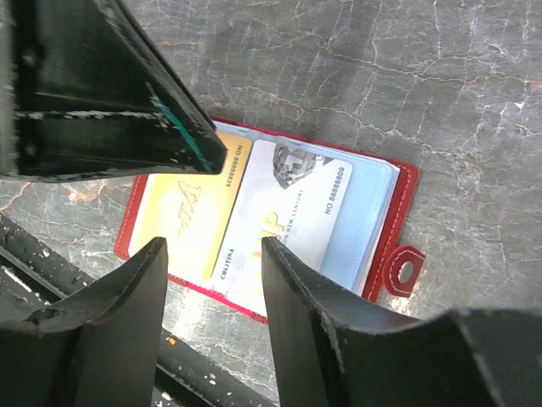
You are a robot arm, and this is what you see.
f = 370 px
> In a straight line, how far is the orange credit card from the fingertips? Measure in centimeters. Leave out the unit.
7.7
